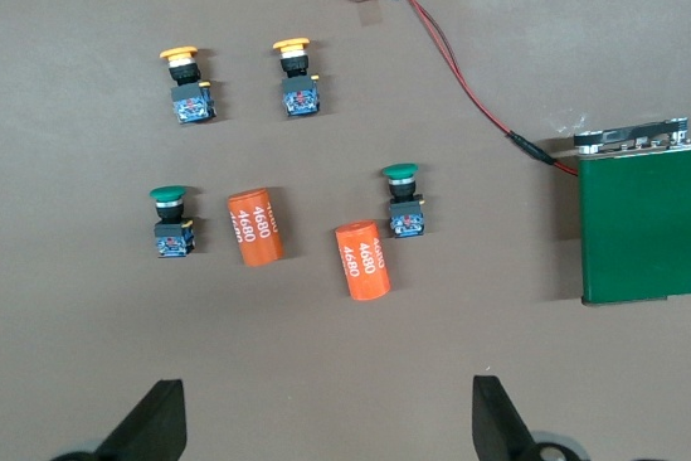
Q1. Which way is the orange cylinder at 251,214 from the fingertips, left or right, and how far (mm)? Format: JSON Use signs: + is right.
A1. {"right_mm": -111}

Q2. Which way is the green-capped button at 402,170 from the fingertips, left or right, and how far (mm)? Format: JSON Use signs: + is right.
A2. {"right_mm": 52}

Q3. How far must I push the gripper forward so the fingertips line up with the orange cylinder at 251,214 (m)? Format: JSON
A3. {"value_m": 0.369}

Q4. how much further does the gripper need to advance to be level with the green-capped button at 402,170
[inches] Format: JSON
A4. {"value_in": 14.5}

